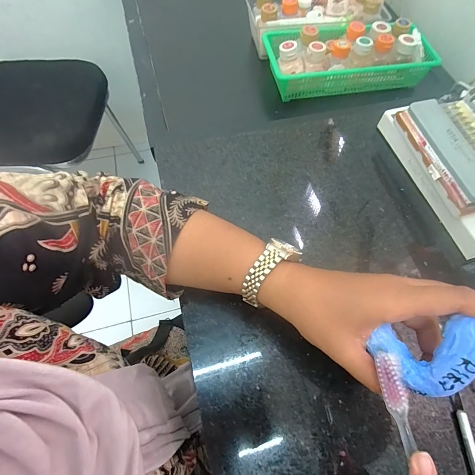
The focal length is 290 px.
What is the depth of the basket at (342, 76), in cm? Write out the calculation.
Edge pixels: (269, 68), (434, 49)
Actual size ≈ 30.5 cm
Size in pixels = √((434 - 269)² + (68 - 49)²) = 166 px
Depth = focal length × actual size / size in pixels = 290 × 30.5 / 166 = 53.3 cm
